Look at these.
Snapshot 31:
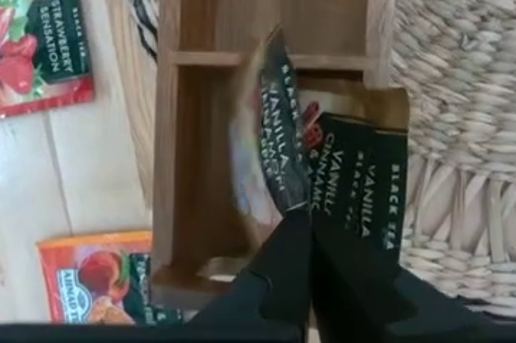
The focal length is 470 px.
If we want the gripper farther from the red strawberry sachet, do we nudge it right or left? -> right
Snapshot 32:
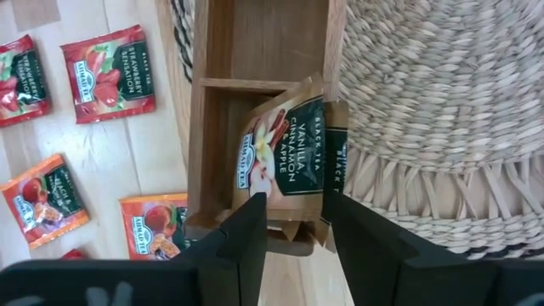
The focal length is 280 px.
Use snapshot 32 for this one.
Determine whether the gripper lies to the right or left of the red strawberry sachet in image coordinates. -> right
